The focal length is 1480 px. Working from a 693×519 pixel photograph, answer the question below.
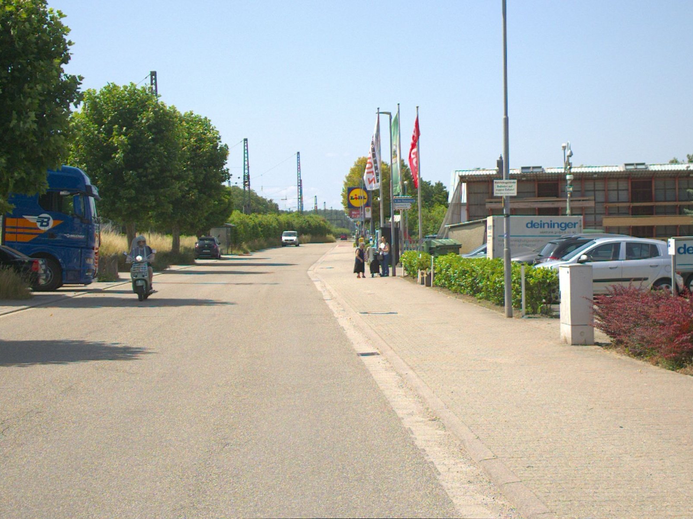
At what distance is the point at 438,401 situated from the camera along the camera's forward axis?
13.6 meters

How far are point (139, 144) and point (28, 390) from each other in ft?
184

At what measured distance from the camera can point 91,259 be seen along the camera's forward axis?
144ft

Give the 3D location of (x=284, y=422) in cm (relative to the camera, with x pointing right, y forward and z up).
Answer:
(-51, 1232, -135)

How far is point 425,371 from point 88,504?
8.47 m

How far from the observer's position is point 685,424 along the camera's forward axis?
11.7 metres

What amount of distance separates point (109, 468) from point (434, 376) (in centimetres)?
653

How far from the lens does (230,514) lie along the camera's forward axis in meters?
8.18

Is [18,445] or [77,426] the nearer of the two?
[18,445]

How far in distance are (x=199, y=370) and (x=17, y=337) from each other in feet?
22.0

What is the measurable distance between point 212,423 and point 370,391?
3.13 metres

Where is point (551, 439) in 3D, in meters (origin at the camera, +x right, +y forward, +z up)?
(1.51, 10.95, -1.32)

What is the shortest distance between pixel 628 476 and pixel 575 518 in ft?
5.00

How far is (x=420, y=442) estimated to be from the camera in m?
11.1

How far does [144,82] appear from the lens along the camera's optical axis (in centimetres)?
7145

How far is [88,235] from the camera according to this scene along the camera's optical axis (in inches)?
1727

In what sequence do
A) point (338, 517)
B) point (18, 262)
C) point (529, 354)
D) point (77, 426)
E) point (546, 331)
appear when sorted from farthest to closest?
point (18, 262) > point (546, 331) > point (529, 354) > point (77, 426) > point (338, 517)

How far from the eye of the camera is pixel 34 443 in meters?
11.0

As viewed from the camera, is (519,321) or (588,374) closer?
(588,374)

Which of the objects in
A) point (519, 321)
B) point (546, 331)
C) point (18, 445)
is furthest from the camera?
point (519, 321)

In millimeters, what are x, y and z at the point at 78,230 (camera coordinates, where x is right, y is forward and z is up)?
(-7908, 43847, 846)

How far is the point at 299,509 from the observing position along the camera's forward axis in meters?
8.34

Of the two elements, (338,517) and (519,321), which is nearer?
(338,517)
